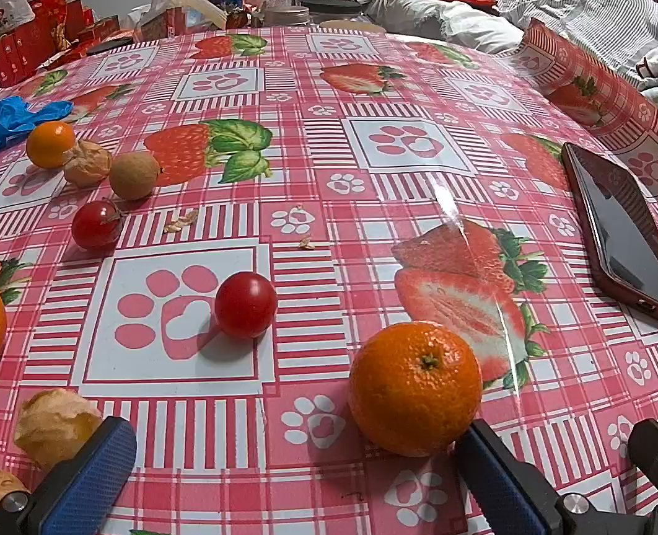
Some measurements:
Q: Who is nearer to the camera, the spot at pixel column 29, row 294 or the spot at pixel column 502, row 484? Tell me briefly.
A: Pretty sure it's the spot at pixel column 502, row 484.
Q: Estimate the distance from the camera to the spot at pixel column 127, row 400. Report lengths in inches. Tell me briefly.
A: I'd say 4.4in.
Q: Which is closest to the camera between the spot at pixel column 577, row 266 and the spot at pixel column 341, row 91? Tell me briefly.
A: Looks like the spot at pixel column 577, row 266.
